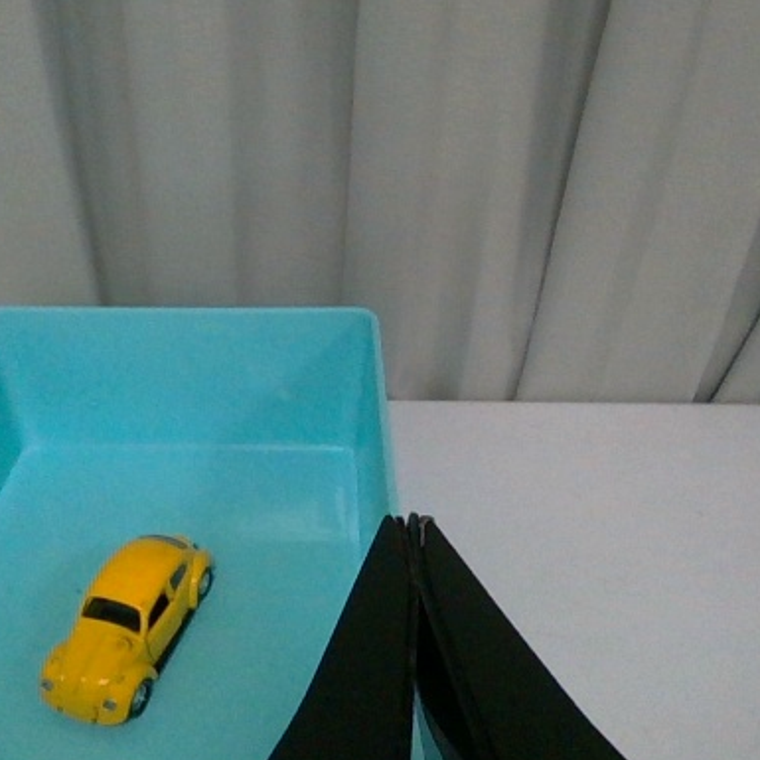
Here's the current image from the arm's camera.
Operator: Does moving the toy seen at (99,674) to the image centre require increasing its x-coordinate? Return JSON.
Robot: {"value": "yes"}
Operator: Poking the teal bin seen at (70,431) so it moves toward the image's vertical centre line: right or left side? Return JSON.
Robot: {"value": "left"}
